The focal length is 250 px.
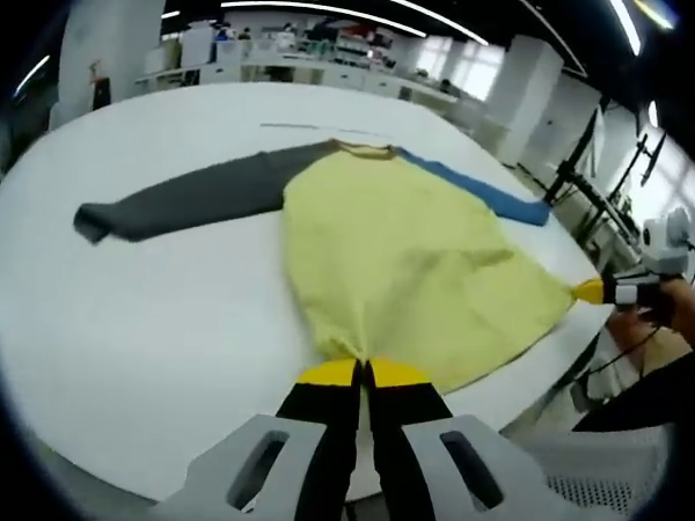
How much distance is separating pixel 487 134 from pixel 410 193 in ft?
14.360

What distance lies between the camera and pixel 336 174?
324mm

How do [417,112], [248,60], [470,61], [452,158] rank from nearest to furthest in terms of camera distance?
[452,158] → [417,112] → [248,60] → [470,61]

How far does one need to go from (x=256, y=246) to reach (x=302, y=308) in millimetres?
79

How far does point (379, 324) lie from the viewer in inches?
6.72

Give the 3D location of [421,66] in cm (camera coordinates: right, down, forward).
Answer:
(172.1, -472.7, 441.0)

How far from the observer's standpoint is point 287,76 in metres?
3.676

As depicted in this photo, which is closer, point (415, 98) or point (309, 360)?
point (309, 360)

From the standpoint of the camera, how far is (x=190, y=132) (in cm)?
36.3

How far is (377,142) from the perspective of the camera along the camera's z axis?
463 millimetres

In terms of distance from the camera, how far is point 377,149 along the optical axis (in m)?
0.422

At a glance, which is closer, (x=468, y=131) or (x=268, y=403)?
(x=268, y=403)

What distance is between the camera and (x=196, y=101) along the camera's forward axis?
1.701 feet

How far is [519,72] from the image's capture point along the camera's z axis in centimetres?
241.1

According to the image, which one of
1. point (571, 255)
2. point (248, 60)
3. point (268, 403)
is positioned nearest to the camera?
point (268, 403)

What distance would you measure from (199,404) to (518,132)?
4754mm

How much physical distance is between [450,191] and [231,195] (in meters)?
0.327

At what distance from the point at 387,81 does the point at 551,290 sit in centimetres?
249.0

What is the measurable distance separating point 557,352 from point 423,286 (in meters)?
0.204

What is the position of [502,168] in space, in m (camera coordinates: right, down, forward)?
(0.482, -0.288, 0.621)

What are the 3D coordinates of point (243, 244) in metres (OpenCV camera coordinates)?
(-0.098, -0.014, 0.217)

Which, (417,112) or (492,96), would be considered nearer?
(417,112)

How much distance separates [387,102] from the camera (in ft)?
2.790
